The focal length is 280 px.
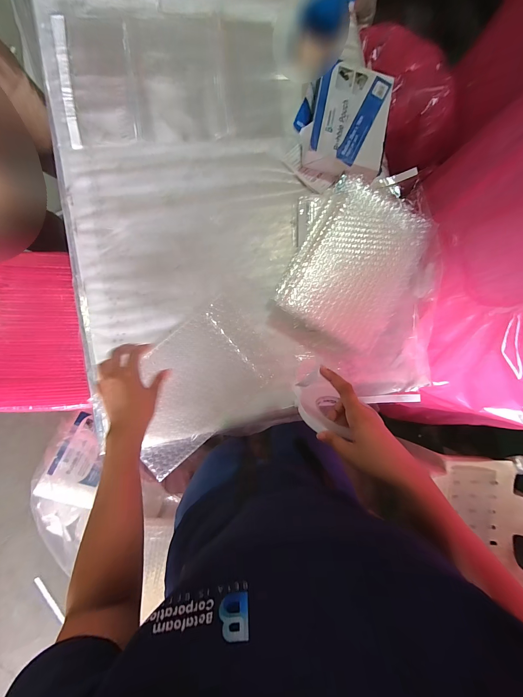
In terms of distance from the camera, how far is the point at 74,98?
20.91 inches

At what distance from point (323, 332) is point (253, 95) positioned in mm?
535

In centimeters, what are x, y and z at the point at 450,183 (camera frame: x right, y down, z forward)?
(34.3, -30.1, 51.3)

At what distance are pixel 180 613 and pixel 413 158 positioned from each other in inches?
47.68

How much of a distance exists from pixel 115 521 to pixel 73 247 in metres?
0.465

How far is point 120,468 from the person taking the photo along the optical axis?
0.372 m

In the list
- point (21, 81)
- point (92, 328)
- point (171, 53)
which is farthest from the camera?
point (21, 81)

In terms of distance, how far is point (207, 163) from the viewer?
558mm

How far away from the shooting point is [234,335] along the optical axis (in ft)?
1.761

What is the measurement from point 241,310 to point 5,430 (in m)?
1.224

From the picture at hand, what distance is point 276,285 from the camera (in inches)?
21.77

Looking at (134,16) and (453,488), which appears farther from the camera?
(453,488)

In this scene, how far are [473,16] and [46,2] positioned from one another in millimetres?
1866

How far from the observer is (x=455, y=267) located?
0.485 metres

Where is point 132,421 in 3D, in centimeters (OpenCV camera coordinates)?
(-17.9, 10.1, 39.4)

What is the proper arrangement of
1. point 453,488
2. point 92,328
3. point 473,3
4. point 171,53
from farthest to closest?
point 473,3, point 453,488, point 171,53, point 92,328

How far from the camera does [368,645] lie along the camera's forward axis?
0.282 meters

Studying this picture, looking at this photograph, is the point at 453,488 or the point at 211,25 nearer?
the point at 211,25

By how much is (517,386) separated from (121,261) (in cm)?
74.2

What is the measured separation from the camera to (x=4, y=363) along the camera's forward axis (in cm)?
61.0

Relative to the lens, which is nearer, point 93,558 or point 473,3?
point 93,558

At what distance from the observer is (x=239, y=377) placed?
535 millimetres

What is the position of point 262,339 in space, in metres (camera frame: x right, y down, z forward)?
(0.001, -0.018, 0.536)
